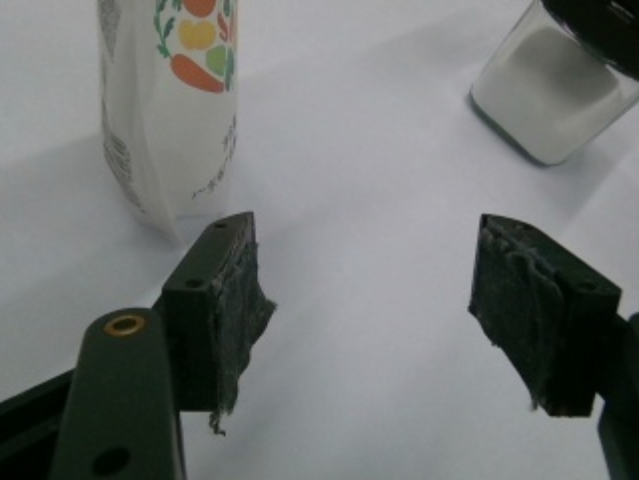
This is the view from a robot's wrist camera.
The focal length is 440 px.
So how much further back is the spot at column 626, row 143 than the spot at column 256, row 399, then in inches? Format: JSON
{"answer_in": 5.9}
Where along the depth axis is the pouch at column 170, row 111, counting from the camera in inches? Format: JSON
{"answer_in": 4.8}
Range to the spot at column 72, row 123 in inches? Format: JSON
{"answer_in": 6.9}
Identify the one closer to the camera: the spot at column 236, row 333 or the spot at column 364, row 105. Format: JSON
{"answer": "spot at column 236, row 333"}
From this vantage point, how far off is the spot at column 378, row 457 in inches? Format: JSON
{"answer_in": 5.7}
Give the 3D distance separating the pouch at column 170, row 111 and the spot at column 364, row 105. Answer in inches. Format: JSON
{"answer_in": 5.3}
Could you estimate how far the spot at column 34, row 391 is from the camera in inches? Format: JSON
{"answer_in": 2.6}
